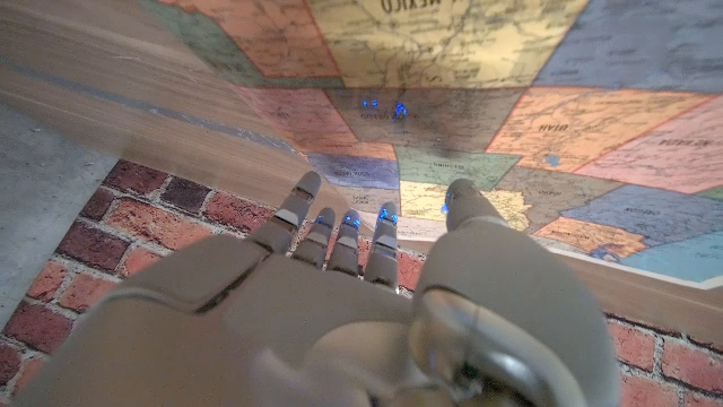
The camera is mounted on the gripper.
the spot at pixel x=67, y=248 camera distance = 44.7cm
